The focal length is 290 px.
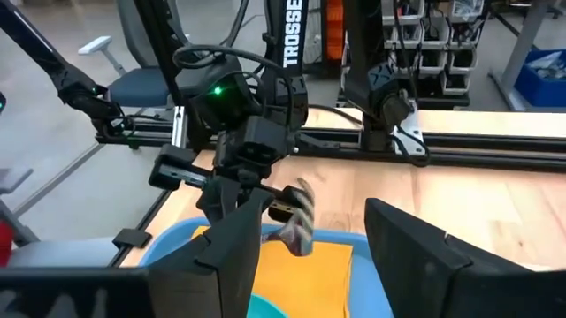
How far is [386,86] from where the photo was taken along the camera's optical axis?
43.4cm

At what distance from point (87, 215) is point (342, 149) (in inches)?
67.17

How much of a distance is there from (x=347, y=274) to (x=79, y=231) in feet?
5.631

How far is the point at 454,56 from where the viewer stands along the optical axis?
1.832m

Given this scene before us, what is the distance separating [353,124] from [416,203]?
0.238m

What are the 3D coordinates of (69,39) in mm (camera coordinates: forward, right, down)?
(3368, -2579, -1449)

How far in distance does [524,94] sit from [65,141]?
3.541m

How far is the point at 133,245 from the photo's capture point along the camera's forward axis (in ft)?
1.434

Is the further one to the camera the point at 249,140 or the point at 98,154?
the point at 98,154

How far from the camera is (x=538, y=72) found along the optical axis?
201.5 cm

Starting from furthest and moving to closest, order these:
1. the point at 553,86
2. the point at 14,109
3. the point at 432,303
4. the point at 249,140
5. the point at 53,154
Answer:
the point at 14,109
the point at 53,154
the point at 553,86
the point at 249,140
the point at 432,303

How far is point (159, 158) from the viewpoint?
0.918 ft

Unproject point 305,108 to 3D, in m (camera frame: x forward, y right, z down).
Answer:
(0.385, 0.028, -0.070)

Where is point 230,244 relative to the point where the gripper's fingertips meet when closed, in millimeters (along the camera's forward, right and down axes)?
(-41, -23, 2)

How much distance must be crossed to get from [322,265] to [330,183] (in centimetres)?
16.1

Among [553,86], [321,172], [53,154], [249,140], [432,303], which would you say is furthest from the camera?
[53,154]

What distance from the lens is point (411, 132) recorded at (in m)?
0.531

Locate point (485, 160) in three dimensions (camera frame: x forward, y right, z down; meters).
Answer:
(0.471, 0.337, 0.001)

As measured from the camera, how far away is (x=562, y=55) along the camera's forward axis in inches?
81.43

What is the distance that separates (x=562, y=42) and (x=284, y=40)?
11.121ft

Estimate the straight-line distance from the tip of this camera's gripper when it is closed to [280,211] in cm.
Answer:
25.2

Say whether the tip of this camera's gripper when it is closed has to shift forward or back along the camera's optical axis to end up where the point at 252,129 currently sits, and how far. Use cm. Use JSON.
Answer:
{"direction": "forward", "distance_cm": 18.0}

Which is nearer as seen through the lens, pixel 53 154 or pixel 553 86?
pixel 553 86

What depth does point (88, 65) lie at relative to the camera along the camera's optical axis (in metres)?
3.100

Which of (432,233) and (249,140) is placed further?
(249,140)

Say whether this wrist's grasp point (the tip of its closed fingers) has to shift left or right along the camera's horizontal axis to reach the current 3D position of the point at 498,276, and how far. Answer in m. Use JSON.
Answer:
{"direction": "right", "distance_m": 0.026}

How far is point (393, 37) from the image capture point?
1830 mm
